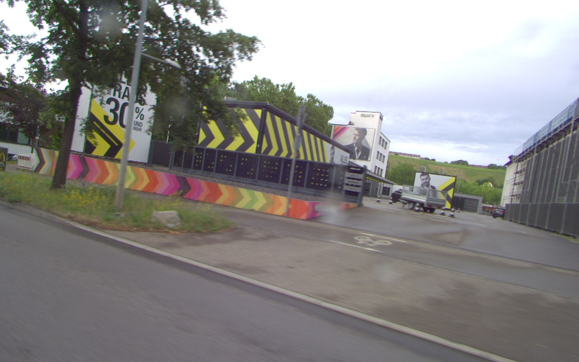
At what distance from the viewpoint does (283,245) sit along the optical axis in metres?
7.92

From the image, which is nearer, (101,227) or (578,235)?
(101,227)

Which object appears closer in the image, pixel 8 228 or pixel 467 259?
pixel 8 228

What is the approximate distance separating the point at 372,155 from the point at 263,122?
172 feet

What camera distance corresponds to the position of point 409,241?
10.6 meters

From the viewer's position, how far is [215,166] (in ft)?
73.8

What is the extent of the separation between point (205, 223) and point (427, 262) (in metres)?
5.55

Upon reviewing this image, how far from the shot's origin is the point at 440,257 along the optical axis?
8.62 metres

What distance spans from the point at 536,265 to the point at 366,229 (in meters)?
4.77

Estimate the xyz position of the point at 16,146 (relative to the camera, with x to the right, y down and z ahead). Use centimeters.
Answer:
(-3817, -463, 4593)

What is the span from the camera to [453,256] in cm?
893

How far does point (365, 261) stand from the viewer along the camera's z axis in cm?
729

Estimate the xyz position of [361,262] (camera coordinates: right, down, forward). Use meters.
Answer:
(1.51, 1.65, 7.14)

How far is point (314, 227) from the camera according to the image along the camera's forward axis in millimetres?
11198

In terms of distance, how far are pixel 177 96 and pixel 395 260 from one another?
28.3ft

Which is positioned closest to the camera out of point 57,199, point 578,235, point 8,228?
point 8,228

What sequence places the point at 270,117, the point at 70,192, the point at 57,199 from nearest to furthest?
the point at 57,199 → the point at 70,192 → the point at 270,117

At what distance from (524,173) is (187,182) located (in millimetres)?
64479

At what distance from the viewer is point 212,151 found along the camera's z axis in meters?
22.8

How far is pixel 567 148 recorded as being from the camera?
3533 centimetres

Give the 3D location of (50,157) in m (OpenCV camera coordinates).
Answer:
(-15.75, -1.53, 21.76)

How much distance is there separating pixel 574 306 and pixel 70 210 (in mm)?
11134
